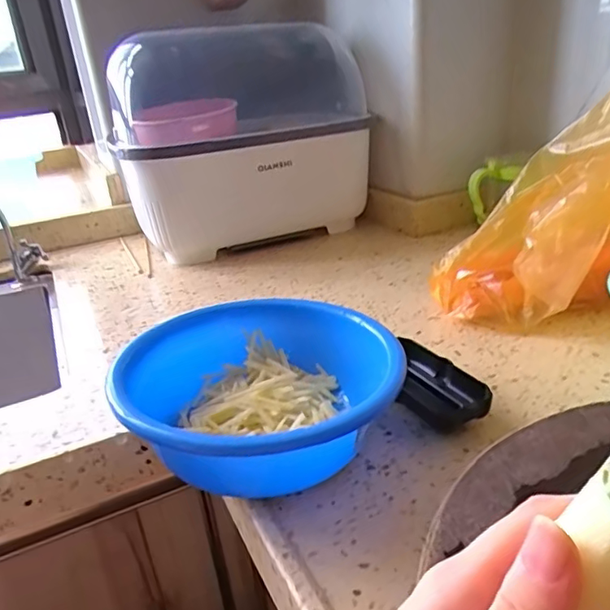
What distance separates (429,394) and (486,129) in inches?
22.41

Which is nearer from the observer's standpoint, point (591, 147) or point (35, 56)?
point (591, 147)

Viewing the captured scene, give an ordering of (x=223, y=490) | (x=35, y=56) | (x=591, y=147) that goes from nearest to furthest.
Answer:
(x=223, y=490) < (x=591, y=147) < (x=35, y=56)

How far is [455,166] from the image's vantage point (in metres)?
0.847

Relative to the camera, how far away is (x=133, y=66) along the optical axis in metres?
0.746

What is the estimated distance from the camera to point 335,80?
0.955 meters

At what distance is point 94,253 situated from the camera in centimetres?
85.4

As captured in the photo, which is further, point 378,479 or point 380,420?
point 380,420

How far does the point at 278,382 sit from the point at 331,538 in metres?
0.131

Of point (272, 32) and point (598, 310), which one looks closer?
point (598, 310)

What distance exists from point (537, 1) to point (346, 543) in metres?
0.784

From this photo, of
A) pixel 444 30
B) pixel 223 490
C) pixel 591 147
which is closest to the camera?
pixel 223 490

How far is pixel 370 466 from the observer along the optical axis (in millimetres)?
358

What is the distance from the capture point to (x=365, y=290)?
626mm

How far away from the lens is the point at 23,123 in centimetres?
131.1

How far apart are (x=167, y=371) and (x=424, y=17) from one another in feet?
1.986

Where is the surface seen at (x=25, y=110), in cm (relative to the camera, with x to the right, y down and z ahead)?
(-64.8, -45.2, 123.7)

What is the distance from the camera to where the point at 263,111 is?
93.2cm

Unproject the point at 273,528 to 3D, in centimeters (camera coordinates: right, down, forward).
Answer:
(-1.9, 13.3, 31.7)

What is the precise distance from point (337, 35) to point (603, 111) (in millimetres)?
537

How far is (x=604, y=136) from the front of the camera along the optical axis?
0.480m

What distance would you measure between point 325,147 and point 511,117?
0.314 m

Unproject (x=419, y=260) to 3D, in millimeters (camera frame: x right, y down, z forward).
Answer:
(149, -58, 695)
